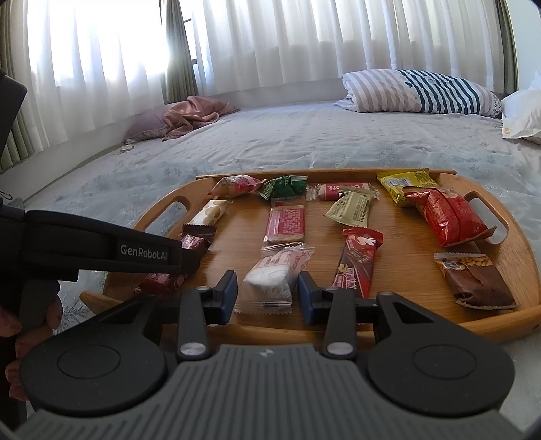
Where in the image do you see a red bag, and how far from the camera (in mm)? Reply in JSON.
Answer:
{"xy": [446, 216], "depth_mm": 176}

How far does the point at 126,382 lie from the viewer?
0.04m

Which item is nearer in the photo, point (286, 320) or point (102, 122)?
point (286, 320)

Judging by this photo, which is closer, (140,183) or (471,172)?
(471,172)

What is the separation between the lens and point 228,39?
1384 mm

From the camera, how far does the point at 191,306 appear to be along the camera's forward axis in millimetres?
79

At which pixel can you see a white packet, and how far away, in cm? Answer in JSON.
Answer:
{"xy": [271, 281], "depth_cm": 13.6}

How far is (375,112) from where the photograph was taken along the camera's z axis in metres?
0.95

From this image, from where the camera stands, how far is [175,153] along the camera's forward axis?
683mm

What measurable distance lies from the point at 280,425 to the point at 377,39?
68.01 inches

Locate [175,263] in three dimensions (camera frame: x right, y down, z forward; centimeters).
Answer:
(-4.9, 2.5, 12.6)

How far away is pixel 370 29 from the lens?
1145 mm

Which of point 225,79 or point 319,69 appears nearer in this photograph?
point 319,69

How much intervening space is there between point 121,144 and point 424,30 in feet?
6.39

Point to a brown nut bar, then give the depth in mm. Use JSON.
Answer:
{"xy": [473, 281], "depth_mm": 125}

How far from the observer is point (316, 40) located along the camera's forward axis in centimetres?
128.1

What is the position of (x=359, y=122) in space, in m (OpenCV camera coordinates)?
(0.311, -0.318, 0.777)

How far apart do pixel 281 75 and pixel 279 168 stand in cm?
136.4

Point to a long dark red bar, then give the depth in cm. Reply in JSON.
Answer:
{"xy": [358, 260], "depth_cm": 16.9}

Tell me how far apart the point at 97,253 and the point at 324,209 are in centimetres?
22.4

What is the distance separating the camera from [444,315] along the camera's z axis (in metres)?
0.13
